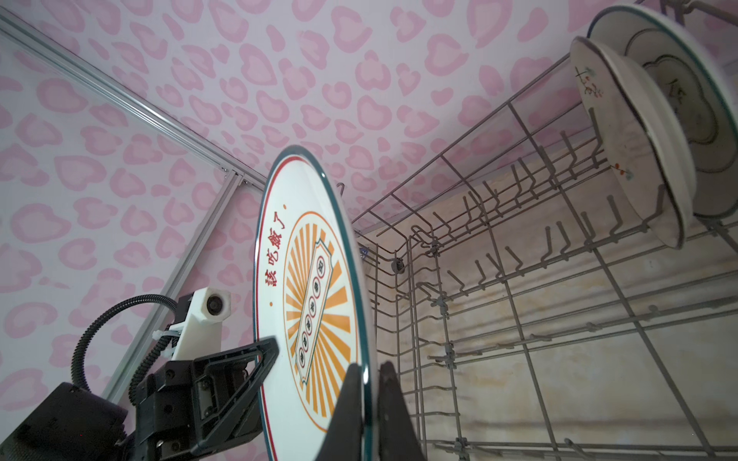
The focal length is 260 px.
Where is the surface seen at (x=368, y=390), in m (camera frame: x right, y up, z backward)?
(0.000, -0.045, -0.078)

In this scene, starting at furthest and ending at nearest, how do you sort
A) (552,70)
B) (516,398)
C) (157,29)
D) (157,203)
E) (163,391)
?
(157,203) → (157,29) → (552,70) → (516,398) → (163,391)

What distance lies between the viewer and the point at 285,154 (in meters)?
0.17

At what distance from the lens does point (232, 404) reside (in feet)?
0.68

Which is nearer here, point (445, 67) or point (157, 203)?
point (445, 67)

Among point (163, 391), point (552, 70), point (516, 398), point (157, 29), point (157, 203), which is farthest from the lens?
point (157, 203)

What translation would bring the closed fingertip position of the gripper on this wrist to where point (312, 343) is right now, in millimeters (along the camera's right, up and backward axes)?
(-33, -15, -69)

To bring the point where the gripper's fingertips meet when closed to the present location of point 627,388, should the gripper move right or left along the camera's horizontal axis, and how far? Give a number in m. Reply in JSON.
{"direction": "right", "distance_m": 0.269}

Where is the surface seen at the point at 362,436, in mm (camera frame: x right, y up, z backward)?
(-1, -48, -65)

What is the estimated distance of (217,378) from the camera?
223mm

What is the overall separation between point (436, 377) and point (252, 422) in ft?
0.98

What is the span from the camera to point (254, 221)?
737mm

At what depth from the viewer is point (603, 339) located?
0.29 m

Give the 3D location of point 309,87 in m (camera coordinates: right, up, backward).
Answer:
(-0.111, 0.262, -0.500)

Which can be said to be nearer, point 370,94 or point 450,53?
point 450,53

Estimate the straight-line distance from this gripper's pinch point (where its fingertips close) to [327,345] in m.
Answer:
0.06

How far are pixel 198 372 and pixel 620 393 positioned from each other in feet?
1.35

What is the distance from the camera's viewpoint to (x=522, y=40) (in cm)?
36.4

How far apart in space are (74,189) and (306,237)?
0.66 meters

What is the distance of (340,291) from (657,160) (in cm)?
22.9

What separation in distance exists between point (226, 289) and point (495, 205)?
64.3 centimetres

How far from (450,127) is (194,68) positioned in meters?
0.52

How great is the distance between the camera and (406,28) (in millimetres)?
386

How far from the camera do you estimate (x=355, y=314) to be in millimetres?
83

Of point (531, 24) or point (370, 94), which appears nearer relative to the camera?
point (531, 24)

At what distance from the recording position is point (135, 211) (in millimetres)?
571

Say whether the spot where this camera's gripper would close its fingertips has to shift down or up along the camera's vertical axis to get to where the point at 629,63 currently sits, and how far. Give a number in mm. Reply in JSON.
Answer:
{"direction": "up", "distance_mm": 165}
